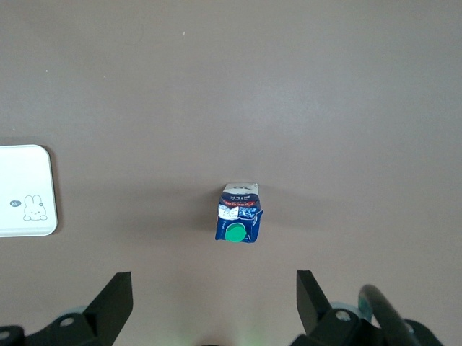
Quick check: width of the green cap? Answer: Best guess: 3.3 cm.
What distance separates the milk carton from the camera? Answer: The milk carton sits about 44.9 cm away.
